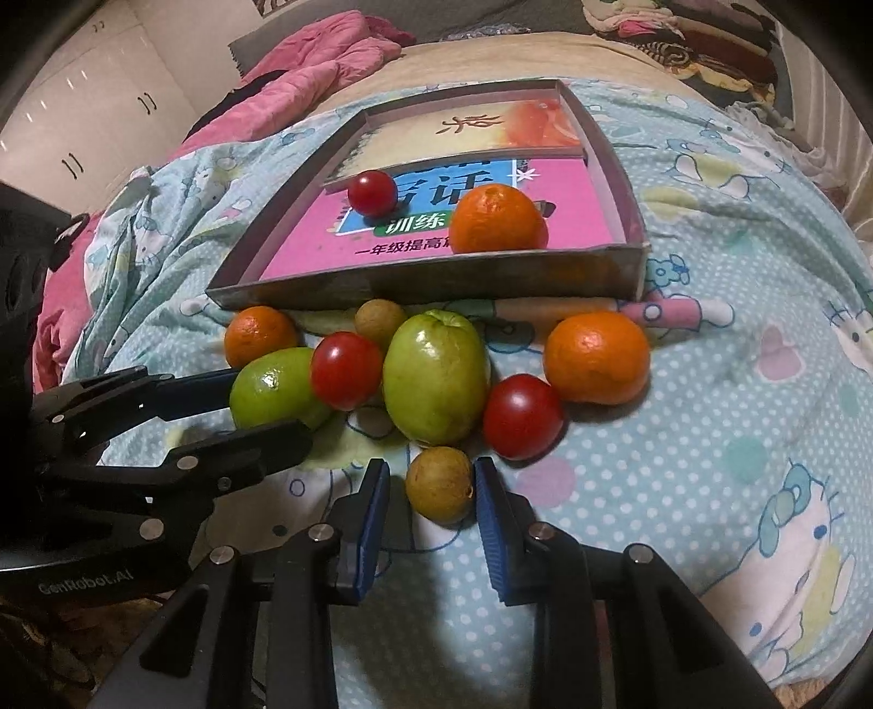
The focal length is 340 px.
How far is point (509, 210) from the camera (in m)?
0.109
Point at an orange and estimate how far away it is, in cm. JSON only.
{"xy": [595, 355], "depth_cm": 9.5}
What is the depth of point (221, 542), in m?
0.121
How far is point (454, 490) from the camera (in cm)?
10.5
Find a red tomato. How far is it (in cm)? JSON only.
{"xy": [522, 422], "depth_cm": 10.6}
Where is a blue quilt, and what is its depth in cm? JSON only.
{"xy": [677, 458], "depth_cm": 8.9}
